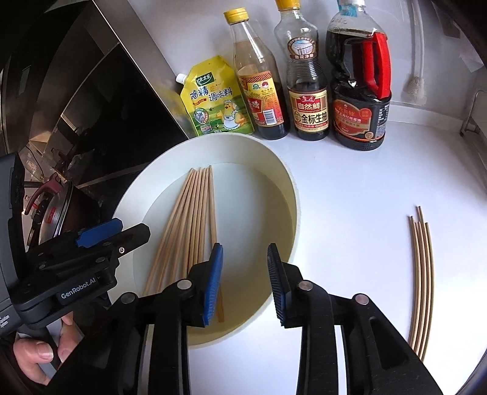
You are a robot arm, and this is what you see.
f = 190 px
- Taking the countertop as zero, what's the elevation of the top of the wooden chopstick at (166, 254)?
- ~3.2 centimetres.
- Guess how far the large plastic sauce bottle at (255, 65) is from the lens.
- ~21.3 centimetres.
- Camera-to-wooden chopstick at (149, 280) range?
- ~23.5 centimetres.
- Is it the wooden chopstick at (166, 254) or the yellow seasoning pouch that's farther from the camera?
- The yellow seasoning pouch.
